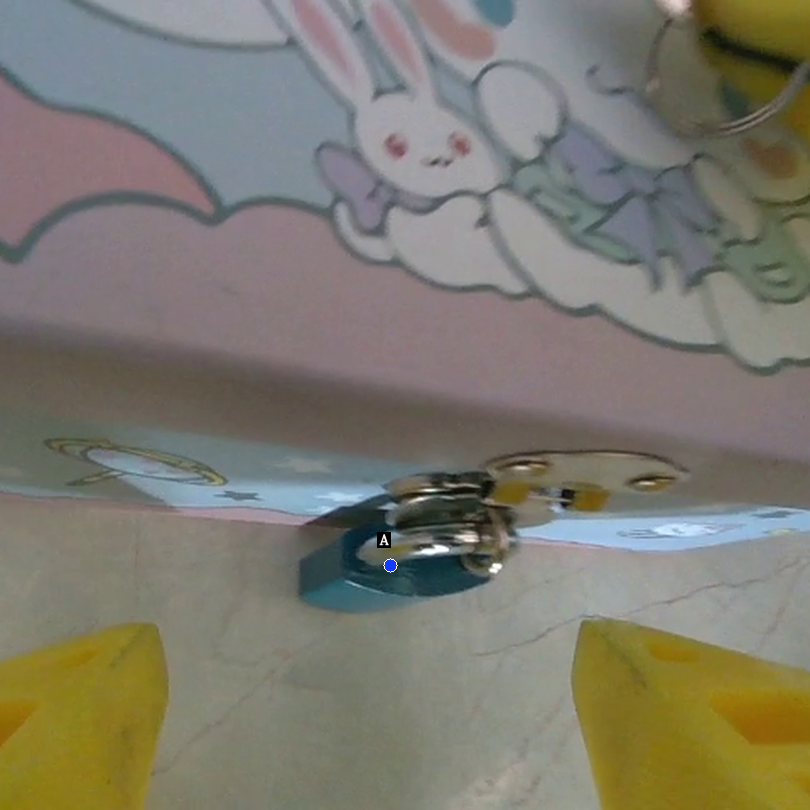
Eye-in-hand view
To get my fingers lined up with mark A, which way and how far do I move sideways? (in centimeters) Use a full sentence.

Relative to the jaws, the side-to-side position of mark A is 0.3cm right.

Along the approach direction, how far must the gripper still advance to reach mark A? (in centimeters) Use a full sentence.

Ignoring sideways offset, mark A is ahead of the fingertips along the tool axis by 0.7cm.

